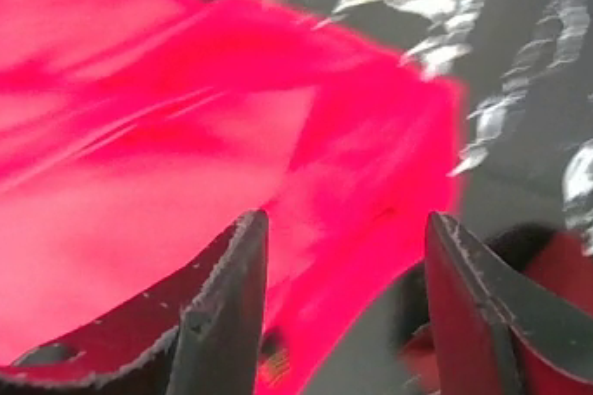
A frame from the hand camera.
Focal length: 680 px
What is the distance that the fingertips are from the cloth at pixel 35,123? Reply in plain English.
Estimated at 124 millimetres.
